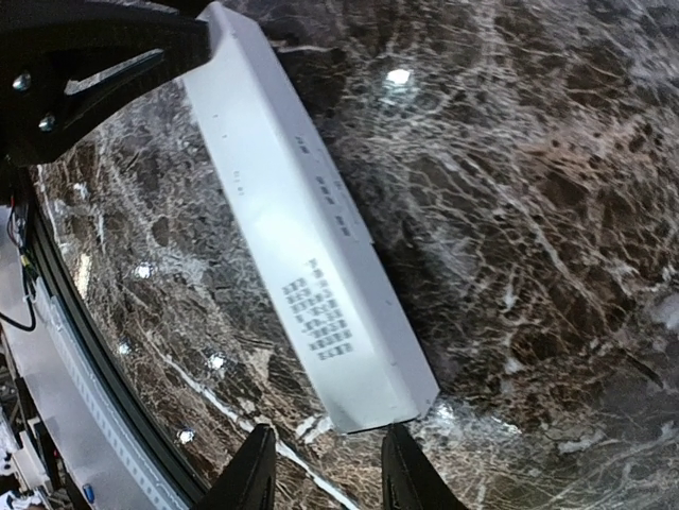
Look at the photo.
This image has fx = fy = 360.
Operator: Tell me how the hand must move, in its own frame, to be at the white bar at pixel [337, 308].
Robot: right by 0.2cm, up by 3.4cm and forward by 1.7cm
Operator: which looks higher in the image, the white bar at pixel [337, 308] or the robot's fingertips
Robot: the white bar at pixel [337, 308]
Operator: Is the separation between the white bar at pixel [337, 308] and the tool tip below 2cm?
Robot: no
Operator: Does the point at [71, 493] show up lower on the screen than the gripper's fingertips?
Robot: yes
